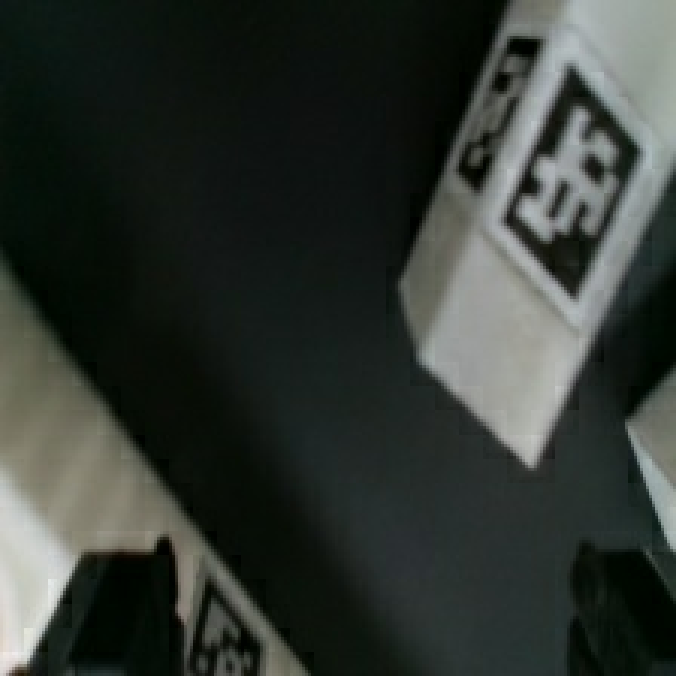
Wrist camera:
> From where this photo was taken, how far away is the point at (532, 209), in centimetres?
9.5
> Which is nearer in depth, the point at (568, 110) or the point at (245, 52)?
point at (568, 110)
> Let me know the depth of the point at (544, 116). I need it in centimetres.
9.2
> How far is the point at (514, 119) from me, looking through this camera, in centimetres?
9.3
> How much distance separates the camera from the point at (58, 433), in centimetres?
12.2
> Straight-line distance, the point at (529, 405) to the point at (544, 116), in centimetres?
3.4
